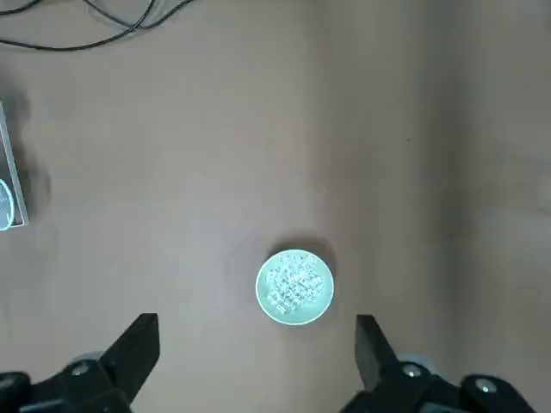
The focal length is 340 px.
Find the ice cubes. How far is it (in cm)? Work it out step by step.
Pixel: (294, 283)
Edge pixels: (267, 292), (316, 271)
Apparent size = sqrt((316 - 267)^2 + (292 - 271)^2) = 53 px
True size: about 9.7 cm
Distance = focal length * true size / apparent size = 340 * 9.7 / 53 = 62.2 cm
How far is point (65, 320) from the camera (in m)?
0.64
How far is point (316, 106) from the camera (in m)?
0.60
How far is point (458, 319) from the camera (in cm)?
63.7
